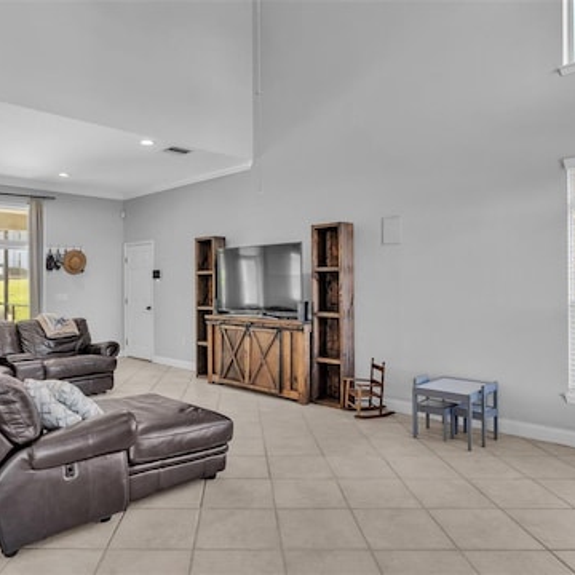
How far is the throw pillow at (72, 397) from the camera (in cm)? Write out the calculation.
Edges: (49, 380), (98, 416)
Real size ~ 36.0 cm
Size in pixels = sqrt((98 - 49)**2 + (416 - 380)**2) = 61 px
Focal length ~ 510 px
Depth = focal length * real size / size in pixels = 510 * 36.0 / 61 = 301.0 cm
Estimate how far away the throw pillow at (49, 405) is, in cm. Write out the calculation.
Edges: (33, 379), (55, 429)
Real size ~ 30.8 cm
Size in pixels = sqrt((55 - 33)**2 + (429 - 379)**2) = 55 px
Depth = focal length * real size / size in pixels = 510 * 30.8 / 55 = 285.6 cm
